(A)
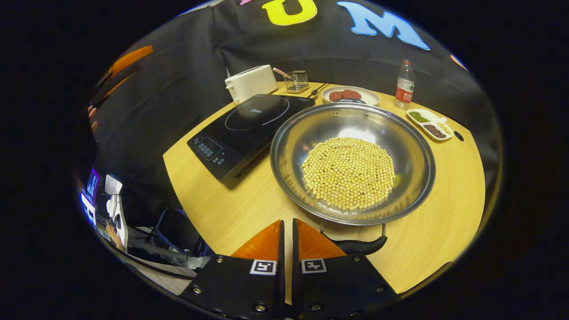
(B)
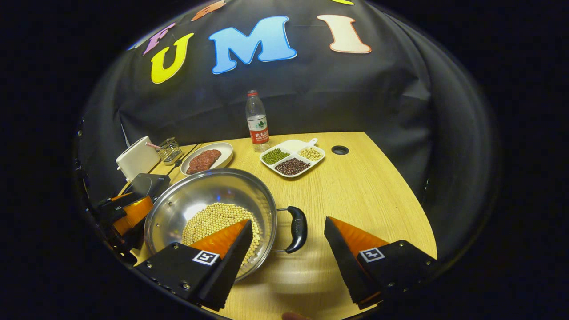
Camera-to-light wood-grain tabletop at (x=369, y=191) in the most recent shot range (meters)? Approximately 0.271 metres.
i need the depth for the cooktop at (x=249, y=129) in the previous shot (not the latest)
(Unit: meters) Looks like 0.330 metres.
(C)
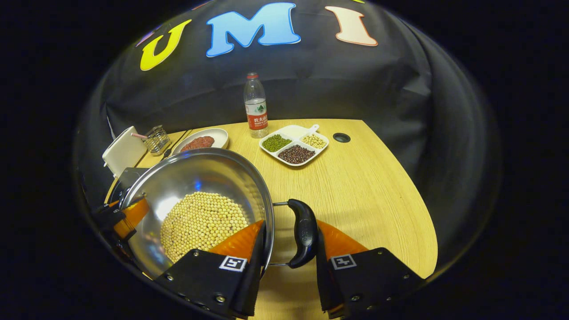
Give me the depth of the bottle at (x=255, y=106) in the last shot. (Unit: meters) 0.361 metres from the camera.
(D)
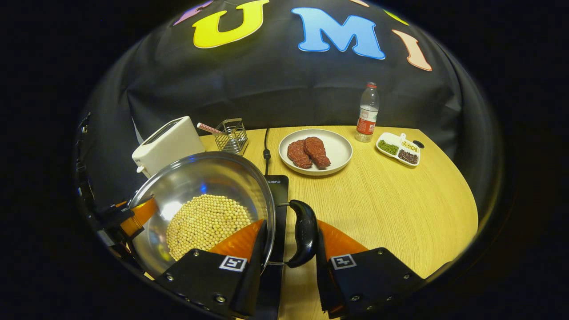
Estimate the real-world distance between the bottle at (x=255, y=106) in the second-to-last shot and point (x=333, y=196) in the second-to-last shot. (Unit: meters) Roughly 0.322 metres.
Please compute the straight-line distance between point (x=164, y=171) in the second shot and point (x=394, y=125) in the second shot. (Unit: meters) My estimate is 0.981 metres.
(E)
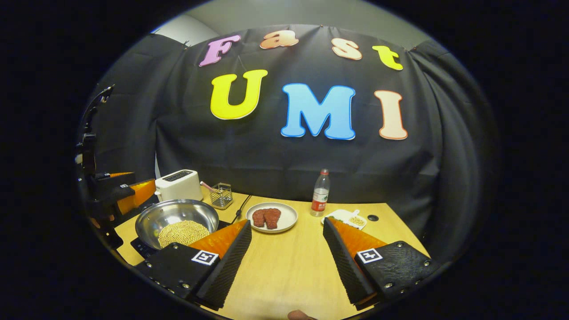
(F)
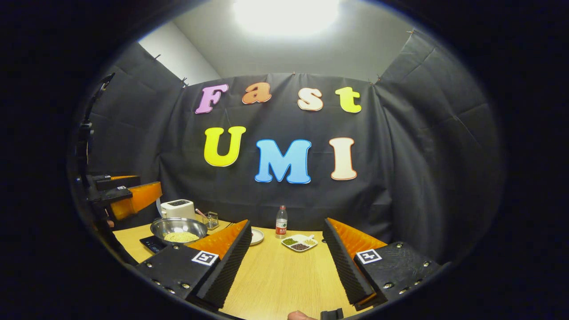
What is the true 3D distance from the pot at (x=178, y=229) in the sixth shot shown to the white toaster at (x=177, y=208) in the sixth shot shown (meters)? Approximately 0.164 metres.
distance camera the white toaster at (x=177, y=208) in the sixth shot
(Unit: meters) 0.582 metres or so.
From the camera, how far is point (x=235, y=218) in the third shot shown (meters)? That's 0.186 metres.
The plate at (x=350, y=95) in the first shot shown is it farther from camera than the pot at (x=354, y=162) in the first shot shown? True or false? true
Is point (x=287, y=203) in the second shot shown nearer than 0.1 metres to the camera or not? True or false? false
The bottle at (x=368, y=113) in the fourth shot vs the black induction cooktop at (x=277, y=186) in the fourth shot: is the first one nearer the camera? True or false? false
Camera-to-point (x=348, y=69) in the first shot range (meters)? Estimated at 0.459 metres.
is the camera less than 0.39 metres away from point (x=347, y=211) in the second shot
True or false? true
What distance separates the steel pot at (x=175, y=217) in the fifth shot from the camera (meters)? Somewhere near 0.337 metres.
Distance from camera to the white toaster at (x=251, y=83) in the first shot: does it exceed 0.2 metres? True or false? true
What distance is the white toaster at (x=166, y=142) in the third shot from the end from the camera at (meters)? Depth: 0.257 metres.
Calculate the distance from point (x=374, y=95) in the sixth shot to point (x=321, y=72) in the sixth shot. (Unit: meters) roughly 1.874 metres
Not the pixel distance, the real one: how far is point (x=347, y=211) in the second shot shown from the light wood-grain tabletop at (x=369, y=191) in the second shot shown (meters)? I get 0.079 metres.
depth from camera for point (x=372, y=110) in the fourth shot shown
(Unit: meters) About 0.351 metres.
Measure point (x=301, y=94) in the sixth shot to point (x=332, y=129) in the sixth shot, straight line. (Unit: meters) Looks like 0.412 metres.
